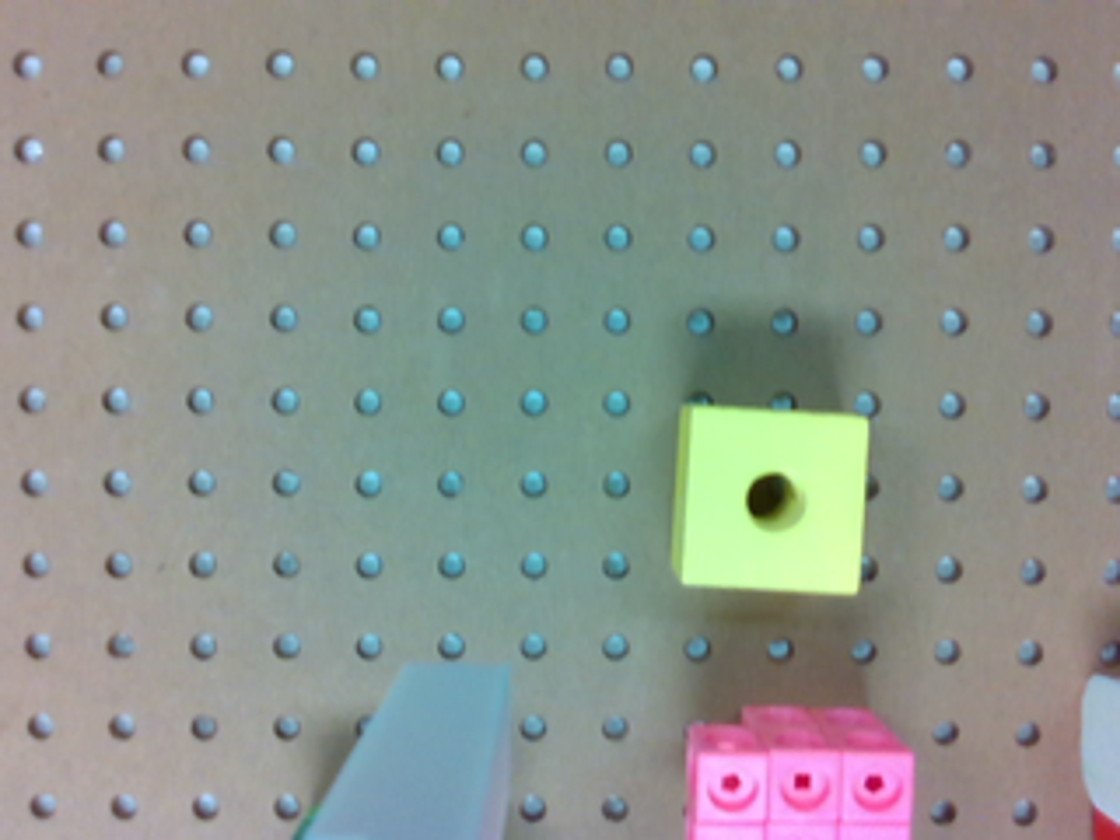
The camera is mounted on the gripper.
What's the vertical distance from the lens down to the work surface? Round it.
0.33m
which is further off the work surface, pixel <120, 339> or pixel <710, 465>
Pixel <710, 465>
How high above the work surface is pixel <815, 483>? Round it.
0.03m
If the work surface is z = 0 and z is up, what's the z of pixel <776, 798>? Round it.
0.04m
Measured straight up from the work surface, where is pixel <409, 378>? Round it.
0.00m
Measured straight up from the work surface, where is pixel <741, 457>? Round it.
0.03m
